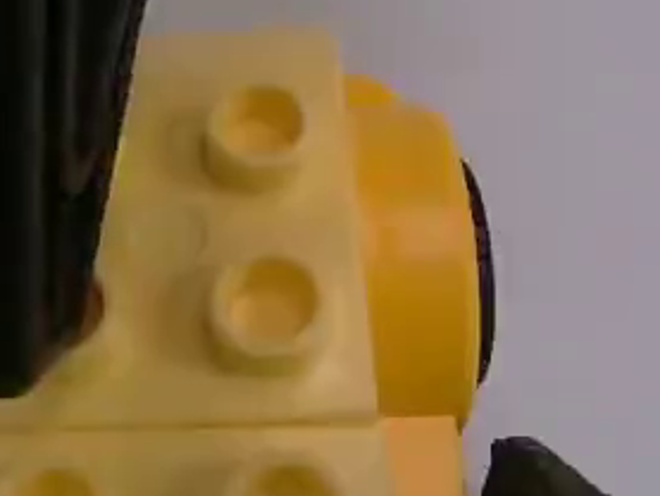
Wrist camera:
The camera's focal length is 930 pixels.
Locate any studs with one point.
x=268, y=311
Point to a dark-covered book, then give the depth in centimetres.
dark-covered book not found
